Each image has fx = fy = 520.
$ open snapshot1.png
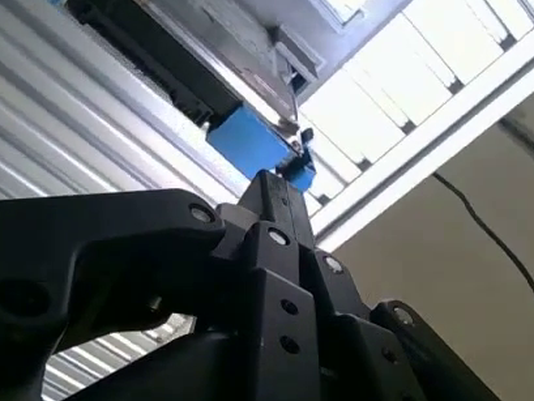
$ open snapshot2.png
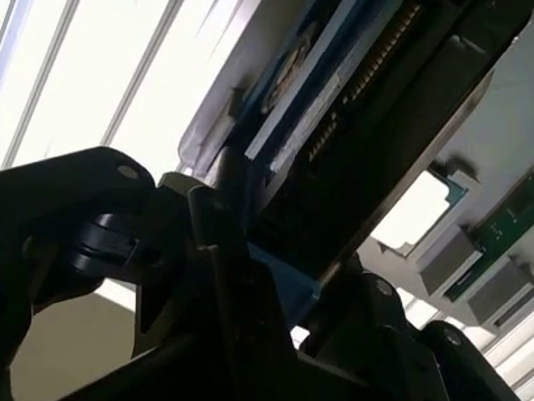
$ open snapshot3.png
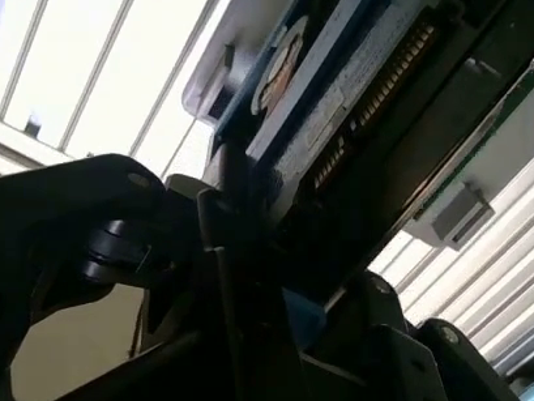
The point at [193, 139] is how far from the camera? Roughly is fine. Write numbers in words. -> thirty-three centimetres
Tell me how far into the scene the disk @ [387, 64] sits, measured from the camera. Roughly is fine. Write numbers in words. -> eleven centimetres
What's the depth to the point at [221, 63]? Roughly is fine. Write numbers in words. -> twenty-nine centimetres
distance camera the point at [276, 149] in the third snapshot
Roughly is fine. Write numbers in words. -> fourteen centimetres
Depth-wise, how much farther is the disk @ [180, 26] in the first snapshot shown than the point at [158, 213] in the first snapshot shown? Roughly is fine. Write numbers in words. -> eight centimetres
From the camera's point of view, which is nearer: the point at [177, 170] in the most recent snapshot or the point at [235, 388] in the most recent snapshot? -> the point at [235, 388] in the most recent snapshot
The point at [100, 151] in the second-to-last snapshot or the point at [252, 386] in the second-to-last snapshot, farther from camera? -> the point at [100, 151] in the second-to-last snapshot
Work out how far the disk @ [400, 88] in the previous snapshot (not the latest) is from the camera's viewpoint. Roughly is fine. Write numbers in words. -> twelve centimetres
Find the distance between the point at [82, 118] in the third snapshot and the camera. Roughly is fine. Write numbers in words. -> thirty-two centimetres
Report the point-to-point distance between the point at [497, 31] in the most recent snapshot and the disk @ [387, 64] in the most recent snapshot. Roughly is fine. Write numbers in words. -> two centimetres
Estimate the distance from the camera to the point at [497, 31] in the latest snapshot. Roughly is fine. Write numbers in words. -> ten centimetres
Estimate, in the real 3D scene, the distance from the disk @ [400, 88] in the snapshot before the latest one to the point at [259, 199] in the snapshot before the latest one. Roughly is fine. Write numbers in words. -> four centimetres
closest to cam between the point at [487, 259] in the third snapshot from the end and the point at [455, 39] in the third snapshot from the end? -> the point at [455, 39] in the third snapshot from the end
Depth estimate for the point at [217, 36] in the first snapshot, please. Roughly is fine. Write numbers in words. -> twenty-one centimetres
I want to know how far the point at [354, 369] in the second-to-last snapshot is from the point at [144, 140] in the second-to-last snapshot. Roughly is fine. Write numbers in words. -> nineteen centimetres
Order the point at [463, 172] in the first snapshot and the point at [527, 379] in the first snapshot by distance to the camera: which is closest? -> the point at [463, 172] in the first snapshot
